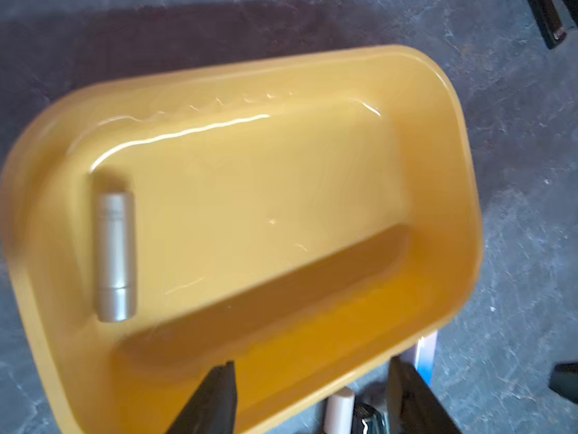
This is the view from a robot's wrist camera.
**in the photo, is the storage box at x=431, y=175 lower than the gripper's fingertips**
No.

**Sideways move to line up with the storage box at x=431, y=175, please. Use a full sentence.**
The lateral move that lines the hand up with the storage box is 3.5 inches to the right.

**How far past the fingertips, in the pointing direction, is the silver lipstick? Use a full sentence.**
Looking down the gripper's axis, the fingertips are behind the silver lipstick by 3.5 inches.

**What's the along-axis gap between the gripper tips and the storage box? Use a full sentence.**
The approach-axis offset between the TCP and the storage box is 6.8 inches.

